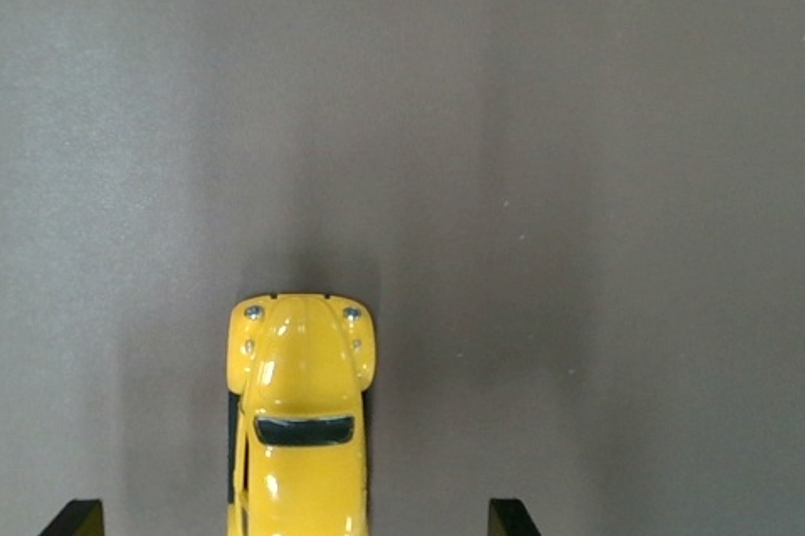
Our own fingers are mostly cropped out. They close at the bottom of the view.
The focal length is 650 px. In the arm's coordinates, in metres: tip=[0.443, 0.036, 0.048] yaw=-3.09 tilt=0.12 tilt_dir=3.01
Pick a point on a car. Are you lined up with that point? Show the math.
Car: at (298, 461)
Going straight down, the gripper lands at: (291, 468)
Error right in the picture ~ 0.002 m
Error up in the picture ~ 0.002 m
Picture right, in the arm's axes = (cos(yaw), sin(yaw)) = (cos(-3.09), sin(-3.09)) = (-0.999, -0.052)
Picture up, in the arm's axes = (-sin(yaw), cos(yaw)) = (0.052, -0.999)
Move = error right * picture right + error up * picture up = 0.002 * (-0.999, -0.052) + 0.002 * (0.052, -0.999) = (-0.002, -0.002) m
Target = tip + move = (0.443, 0.036) + (-0.002, -0.002) = (0.441, 0.034) m
Length of the move = sqrt((-0.002)**2 + (-0.002)**2) = 0.003 m
Lined up (within 0.02 m)? 0.003 < 0.02, so yes
